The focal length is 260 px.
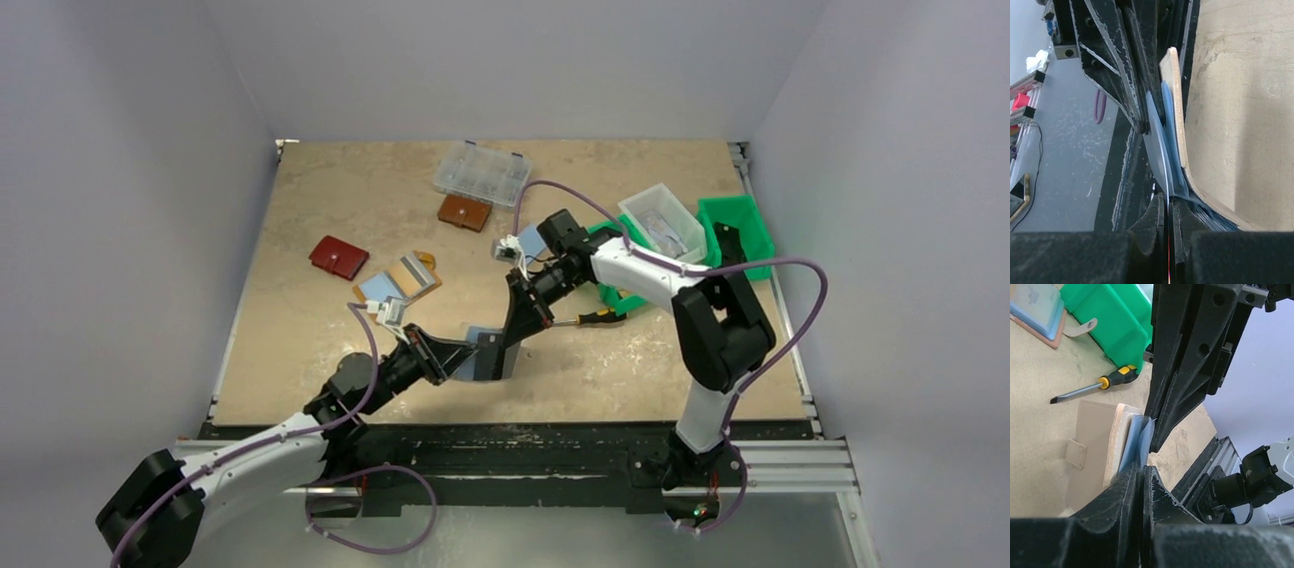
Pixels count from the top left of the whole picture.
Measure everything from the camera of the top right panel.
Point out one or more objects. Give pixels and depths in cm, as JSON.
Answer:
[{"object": "thin grey-blue leaf", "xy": [1157, 145], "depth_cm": 14.1}, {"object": "tan cover", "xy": [1175, 101], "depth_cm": 12.5}]

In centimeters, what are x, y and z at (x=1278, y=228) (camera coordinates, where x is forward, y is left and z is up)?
(21.1, -10.9, -7.5)

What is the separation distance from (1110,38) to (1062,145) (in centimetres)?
43.4

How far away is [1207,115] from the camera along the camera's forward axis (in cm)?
30.4

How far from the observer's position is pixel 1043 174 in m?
0.571

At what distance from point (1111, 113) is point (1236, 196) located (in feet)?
0.891

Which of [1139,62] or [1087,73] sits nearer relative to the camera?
[1139,62]

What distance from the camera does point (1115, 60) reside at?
0.493ft

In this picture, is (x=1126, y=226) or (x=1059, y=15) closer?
(x=1059, y=15)

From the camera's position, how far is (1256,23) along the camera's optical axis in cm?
29.0

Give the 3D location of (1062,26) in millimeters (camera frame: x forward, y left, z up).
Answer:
(191, 64, 83)

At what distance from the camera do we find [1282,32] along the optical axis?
10.28 inches

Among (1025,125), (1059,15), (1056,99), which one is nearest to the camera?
(1059,15)

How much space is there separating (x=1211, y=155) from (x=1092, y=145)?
24.7 centimetres

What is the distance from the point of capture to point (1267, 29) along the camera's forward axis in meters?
0.276

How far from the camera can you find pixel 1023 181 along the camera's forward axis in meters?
0.603

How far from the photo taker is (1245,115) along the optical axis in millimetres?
266

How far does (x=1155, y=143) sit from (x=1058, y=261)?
0.373 feet
